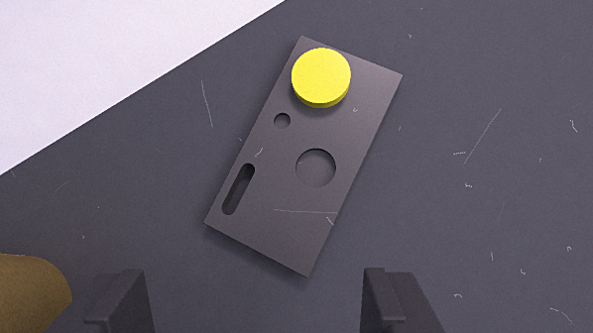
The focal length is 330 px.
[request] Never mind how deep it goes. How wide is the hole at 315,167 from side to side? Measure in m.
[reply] 0.021
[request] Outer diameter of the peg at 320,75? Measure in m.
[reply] 0.030
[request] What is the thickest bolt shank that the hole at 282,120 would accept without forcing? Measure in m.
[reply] 0.009
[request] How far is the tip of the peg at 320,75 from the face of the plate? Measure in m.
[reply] 0.007
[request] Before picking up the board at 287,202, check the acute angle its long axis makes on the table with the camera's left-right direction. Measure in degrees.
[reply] 64
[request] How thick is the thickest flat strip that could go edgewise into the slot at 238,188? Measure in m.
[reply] 0.008
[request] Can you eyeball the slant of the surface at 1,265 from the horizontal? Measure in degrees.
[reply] 82
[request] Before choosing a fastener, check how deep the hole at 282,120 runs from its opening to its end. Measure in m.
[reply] 0.004
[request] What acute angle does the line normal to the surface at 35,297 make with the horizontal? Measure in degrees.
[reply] 8
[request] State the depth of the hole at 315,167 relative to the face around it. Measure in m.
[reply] 0.004
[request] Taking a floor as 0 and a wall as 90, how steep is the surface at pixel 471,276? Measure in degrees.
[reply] 0
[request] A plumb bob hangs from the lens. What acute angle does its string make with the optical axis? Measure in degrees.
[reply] 12
